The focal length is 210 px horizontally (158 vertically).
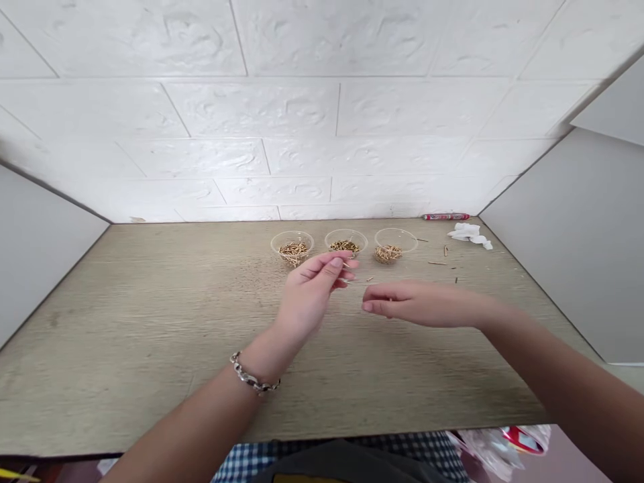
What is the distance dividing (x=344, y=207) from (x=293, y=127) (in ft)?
0.694

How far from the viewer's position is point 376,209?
1.492 ft

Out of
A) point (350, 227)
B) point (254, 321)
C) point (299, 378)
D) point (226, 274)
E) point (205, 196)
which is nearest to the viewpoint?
point (299, 378)

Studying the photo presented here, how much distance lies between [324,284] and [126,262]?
14.87 inches

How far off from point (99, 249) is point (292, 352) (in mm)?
451

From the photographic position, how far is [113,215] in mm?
430

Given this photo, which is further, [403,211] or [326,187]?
[403,211]

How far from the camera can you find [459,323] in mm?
186

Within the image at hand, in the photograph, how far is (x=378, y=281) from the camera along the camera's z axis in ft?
1.143

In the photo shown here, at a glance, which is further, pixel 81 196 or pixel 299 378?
pixel 81 196

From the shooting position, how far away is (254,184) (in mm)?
370

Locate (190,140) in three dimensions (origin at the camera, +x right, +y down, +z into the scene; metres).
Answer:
(-0.184, -0.185, 0.295)

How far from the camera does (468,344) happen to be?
281 millimetres

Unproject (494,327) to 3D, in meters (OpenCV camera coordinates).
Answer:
(0.142, 0.094, 0.178)

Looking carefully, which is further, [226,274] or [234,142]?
[226,274]

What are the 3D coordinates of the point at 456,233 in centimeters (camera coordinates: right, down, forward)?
(26.5, -2.0, 42.8)

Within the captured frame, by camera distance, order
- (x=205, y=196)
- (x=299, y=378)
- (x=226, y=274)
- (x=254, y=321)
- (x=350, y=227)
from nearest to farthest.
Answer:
(x=299, y=378), (x=254, y=321), (x=226, y=274), (x=205, y=196), (x=350, y=227)

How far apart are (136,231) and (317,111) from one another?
453 mm

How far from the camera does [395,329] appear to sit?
29.0 centimetres

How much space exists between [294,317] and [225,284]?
0.187 metres

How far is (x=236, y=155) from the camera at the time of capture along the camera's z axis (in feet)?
1.046

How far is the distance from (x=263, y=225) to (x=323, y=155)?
220 millimetres

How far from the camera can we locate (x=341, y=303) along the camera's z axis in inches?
12.52
